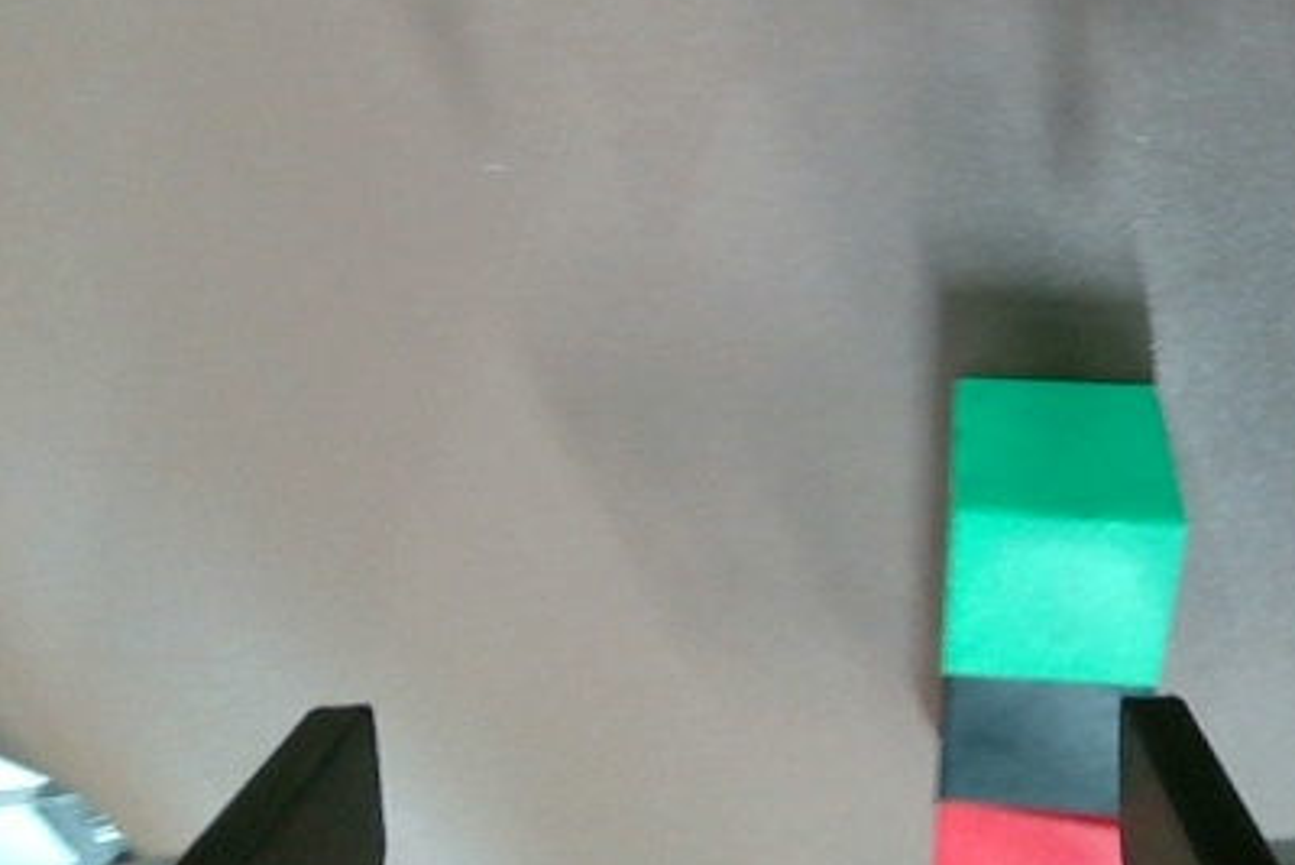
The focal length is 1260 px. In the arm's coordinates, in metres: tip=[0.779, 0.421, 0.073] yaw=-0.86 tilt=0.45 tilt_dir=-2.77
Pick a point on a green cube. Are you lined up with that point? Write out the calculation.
Green cube: at (1066, 536)
Spot straight below the gripper: (829, 400)
Error right in the image ≈ 0.041 m
Error up in the image ≈ 0.007 m, after correcting for the viewing angle (in raw pixels, the point is below the landing spot)
Image right, in the arm's axes = (cos(yaw), sin(yaw)) = (cos(-0.86), sin(-0.86)) = (0.652, -0.758)
Image up, in the arm's axes = (-sin(yaw), cos(yaw)) = (0.758, 0.652)
Move = error right × image right + error up × image up = 0.041 × (0.652, -0.758) + 0.007 × (0.758, 0.652) = (0.032, -0.027) m
New position = tip + move = (0.779, 0.421) + (0.032, -0.027) = (0.811, 0.394) m
Distance to move = √(0.032² + (-0.027)²) = 0.042 m
Lined up (within 0.02 m)? 0.042 ≥ 0.02, so no
